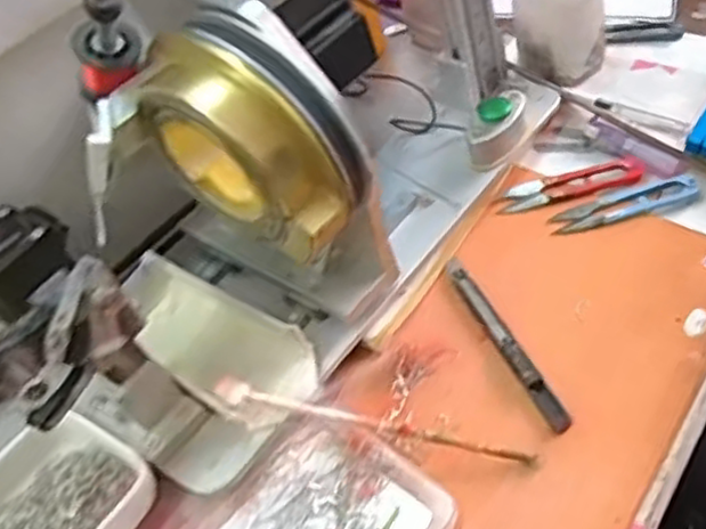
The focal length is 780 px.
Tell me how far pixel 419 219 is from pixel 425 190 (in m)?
0.03

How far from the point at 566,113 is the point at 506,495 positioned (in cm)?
29.3

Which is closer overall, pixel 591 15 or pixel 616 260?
pixel 616 260

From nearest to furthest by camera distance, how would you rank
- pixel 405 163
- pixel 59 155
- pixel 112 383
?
pixel 112 383, pixel 59 155, pixel 405 163

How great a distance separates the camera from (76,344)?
1.242 ft

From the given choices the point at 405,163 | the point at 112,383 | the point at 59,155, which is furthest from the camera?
the point at 405,163

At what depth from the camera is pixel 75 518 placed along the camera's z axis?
453 mm

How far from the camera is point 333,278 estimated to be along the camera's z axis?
0.48 meters

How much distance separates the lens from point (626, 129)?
1.735ft

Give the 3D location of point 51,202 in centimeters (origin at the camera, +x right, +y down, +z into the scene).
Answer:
(-16.3, -3.8, 50.3)

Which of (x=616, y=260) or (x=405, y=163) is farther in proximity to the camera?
(x=405, y=163)

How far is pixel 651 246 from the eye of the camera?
47.2 cm

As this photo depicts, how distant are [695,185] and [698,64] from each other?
144mm

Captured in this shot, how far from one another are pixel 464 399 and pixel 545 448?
5.5cm

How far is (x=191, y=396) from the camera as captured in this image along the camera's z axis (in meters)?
0.46

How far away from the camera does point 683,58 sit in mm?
576

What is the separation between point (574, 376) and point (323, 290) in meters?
0.15

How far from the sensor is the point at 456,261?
50.1 cm

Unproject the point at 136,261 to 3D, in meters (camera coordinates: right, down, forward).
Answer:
(-0.119, -0.004, 0.505)

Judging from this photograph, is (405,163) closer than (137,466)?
No

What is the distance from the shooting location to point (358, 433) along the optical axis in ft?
1.45

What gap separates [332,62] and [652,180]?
9.07 inches

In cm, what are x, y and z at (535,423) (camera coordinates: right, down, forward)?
(9.8, 8.6, 42.1)
